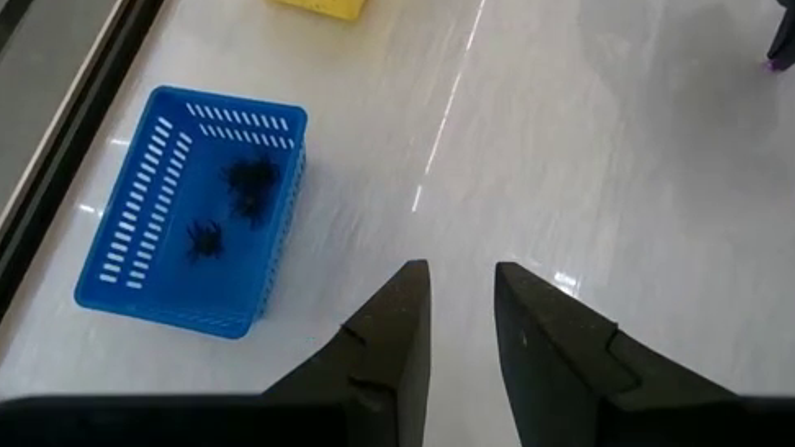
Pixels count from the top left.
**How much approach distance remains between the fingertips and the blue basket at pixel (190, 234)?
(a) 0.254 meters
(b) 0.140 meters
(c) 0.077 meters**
(a) 0.254 meters

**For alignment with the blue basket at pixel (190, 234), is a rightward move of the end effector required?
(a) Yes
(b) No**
(b) No

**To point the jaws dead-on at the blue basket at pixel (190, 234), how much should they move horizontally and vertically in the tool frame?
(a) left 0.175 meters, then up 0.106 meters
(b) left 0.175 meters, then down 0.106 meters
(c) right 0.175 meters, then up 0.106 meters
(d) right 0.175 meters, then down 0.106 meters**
(b) left 0.175 meters, then down 0.106 meters

